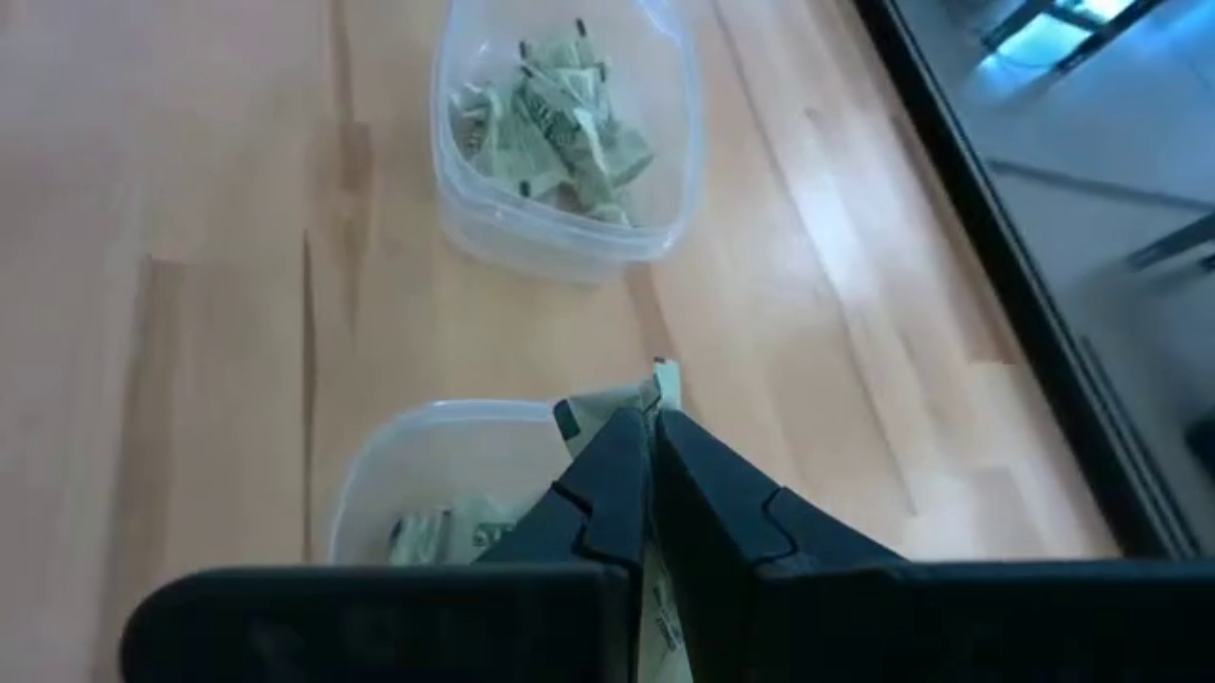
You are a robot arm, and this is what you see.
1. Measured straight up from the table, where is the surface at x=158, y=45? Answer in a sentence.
Its height is 0.000 metres.
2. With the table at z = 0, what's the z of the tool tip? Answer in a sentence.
The drop is 0.097 metres.
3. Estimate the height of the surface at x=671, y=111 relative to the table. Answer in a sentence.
It's 0.027 metres up.
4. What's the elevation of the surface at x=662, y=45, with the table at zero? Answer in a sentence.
Its height is 0.035 metres.
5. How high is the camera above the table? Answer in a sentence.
The camera is at 0.190 metres.
